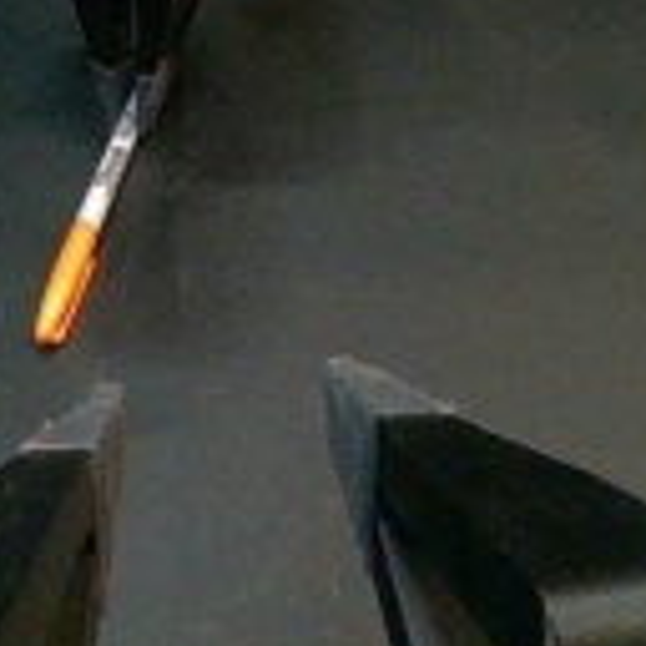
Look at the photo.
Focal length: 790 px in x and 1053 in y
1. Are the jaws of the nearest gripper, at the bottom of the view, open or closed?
They are open.
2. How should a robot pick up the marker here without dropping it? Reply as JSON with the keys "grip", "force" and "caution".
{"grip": "close the fingers across the narrow barrel", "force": "gentle but firm", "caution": "wait for the other gripper to let go before pulling it away"}
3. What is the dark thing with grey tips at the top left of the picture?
It looks like another gripper, with its fingers closed together.
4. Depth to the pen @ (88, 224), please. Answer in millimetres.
Approximately 363 mm.
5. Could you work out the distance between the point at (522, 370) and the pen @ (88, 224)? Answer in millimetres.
Looks like 202 mm.
